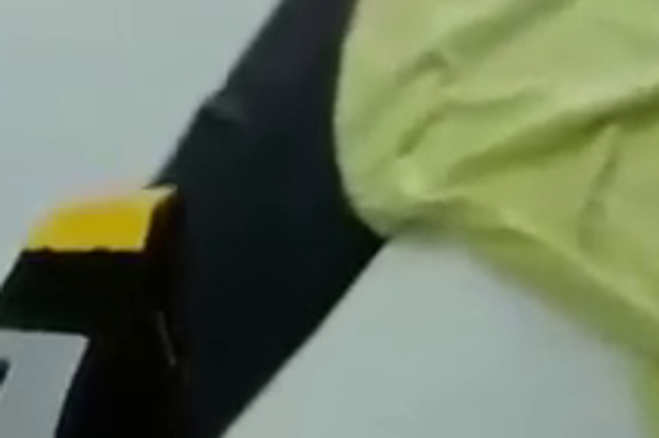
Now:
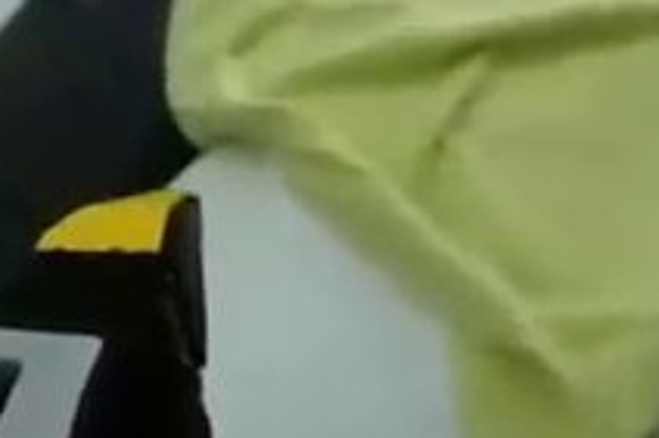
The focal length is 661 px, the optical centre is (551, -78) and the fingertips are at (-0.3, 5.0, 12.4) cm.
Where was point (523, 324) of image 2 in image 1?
out of view
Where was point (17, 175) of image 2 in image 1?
[219, 288]
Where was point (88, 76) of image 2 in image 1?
[270, 191]
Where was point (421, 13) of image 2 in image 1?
[559, 95]
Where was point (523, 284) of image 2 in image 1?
out of view
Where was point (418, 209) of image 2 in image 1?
[587, 262]
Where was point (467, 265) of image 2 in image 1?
[634, 300]
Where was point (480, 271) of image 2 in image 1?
[645, 303]
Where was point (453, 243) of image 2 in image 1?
[619, 285]
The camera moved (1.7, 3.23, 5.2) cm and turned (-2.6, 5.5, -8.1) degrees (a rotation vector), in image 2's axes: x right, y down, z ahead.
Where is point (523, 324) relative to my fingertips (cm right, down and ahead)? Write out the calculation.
Same point in image 1: out of view, so can't triangulate
Depth ≈ 18.0 cm
Right of the camera ≈ -0.9 cm
Down from the camera ≈ 12.7 cm
Offset = (right, down, depth) - fingertips = (-0.9, 12.7, 18.0) - (-0.3, 5.0, 12.4) = (-0.6, 7.7, 5.6) cm
Between the fingers? no
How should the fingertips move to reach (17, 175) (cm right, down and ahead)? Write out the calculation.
Same point in image 1: (219, 288)
Lens distortion: too large to triangulate
Depth ≈ 19.5 cm
Right of the camera ≈ -22.7 cm
Down from the camera ≈ 10.7 cm
Offset = (right, down, depth) - fingertips = (-22.7, 10.7, 19.5) - (-0.3, 5.0, 12.4) = (-22.4, 5.7, 7.1) cm
Between the fingers? no
